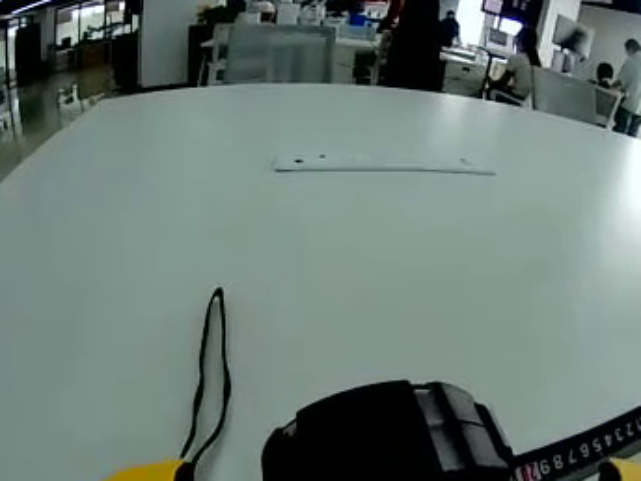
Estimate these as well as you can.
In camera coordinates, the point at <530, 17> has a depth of 294 cm.
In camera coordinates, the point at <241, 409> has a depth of 19 cm.
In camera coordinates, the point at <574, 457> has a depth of 15 cm.
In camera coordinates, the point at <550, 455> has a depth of 15 cm.
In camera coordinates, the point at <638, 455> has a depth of 15 cm.
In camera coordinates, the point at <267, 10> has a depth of 520 cm.
